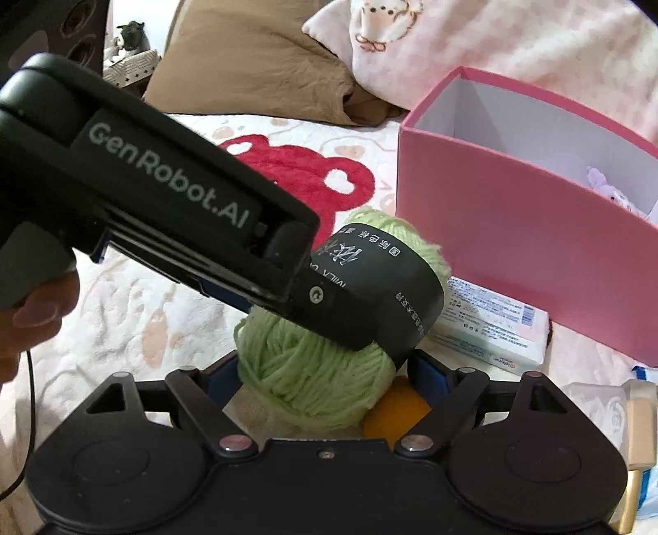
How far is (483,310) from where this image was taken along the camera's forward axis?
0.587 ft

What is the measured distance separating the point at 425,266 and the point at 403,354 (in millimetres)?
38

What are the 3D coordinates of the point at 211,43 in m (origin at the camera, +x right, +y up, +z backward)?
(-0.227, 0.473, -0.429)

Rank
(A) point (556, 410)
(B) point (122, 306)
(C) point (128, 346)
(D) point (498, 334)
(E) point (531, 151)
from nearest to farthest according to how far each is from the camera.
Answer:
(A) point (556, 410) < (D) point (498, 334) < (C) point (128, 346) < (B) point (122, 306) < (E) point (531, 151)

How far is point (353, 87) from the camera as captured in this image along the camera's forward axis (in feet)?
1.16

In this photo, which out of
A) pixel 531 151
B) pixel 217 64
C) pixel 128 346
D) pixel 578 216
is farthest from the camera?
pixel 217 64

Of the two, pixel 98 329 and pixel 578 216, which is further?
pixel 98 329

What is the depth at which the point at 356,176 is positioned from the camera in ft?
1.00

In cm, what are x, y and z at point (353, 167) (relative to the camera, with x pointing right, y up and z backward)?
(2.8, 12.8, -31.3)

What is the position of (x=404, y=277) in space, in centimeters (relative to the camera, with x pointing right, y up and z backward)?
(3.2, 0.4, -12.5)

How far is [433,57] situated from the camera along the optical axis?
0.908 ft

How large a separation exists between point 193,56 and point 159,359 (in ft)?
2.00

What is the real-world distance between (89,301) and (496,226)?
0.33m

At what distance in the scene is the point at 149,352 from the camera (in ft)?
0.62

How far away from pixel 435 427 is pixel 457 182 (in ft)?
0.45

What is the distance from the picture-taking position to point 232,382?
0.387 feet

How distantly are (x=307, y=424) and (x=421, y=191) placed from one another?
0.469ft

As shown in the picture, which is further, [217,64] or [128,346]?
[217,64]

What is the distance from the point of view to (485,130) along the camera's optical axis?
28.2cm

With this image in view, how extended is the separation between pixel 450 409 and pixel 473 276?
6.19 inches

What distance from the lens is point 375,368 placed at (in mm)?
122

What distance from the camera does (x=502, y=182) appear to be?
0.450 ft

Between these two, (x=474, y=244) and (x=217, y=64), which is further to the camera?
(x=217, y=64)
